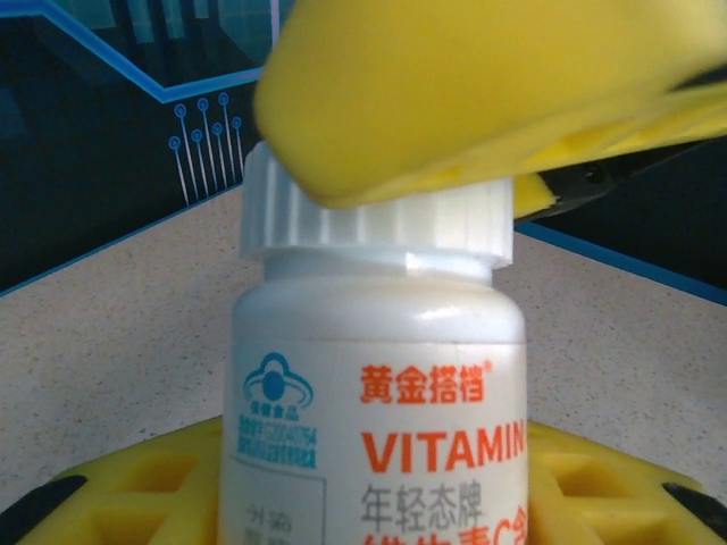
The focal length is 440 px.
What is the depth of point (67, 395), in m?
0.371
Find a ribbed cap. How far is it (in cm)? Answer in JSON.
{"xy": [375, 216], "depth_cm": 5.2}
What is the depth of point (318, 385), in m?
0.048
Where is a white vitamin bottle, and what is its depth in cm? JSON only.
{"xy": [381, 432], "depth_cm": 4.6}
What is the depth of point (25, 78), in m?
0.436
